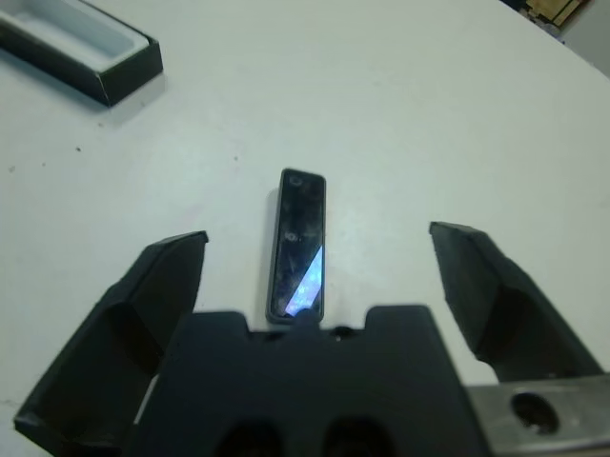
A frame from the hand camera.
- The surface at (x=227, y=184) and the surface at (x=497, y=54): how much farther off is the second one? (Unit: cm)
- 17.9cm
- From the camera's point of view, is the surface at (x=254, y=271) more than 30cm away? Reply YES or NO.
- NO
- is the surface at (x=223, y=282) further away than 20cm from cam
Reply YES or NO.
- NO
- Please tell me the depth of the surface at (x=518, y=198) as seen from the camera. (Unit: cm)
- 24.2cm
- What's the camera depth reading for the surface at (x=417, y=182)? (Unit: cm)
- 21.5cm
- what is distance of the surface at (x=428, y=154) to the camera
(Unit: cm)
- 23.1cm
